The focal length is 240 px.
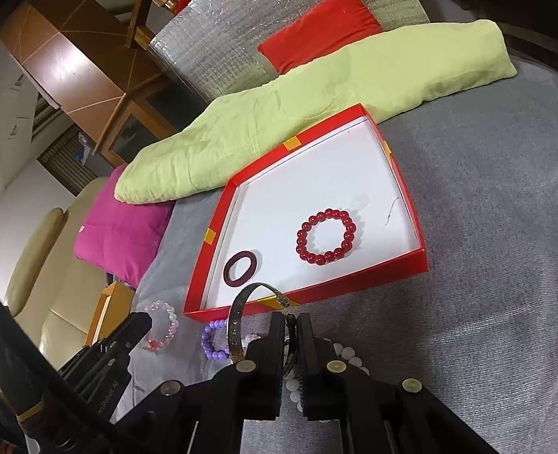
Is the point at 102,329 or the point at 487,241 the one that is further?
the point at 102,329

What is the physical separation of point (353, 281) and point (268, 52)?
902mm

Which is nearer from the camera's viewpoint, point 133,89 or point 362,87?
point 362,87

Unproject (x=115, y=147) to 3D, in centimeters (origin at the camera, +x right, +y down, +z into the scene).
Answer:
(-79.7, -40.9, 95.3)

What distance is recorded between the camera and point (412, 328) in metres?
0.134

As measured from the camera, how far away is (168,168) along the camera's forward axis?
47.6cm

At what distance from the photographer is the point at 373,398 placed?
0.054 m

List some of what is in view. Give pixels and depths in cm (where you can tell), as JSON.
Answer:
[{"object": "bangle", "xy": [235, 332]}, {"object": "box", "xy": [402, 265], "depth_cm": 15.0}]

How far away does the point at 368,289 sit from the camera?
175 mm

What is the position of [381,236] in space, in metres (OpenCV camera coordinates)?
(0.087, 0.007, 0.194)

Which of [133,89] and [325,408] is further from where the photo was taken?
[133,89]

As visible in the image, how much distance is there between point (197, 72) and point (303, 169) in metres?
0.872

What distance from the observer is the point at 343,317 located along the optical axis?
0.566ft

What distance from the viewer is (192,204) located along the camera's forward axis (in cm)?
54.8

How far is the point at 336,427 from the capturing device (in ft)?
0.387

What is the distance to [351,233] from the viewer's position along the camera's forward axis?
0.684ft

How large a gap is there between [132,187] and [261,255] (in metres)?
0.429

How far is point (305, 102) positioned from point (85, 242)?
71.1cm
